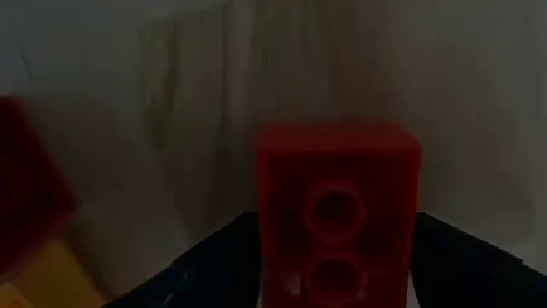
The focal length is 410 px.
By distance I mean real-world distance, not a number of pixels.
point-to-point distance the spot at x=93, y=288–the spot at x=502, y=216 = 4 in
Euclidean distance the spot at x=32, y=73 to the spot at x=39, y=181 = 1 in
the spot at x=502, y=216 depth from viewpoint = 4 in
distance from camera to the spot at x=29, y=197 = 4 in
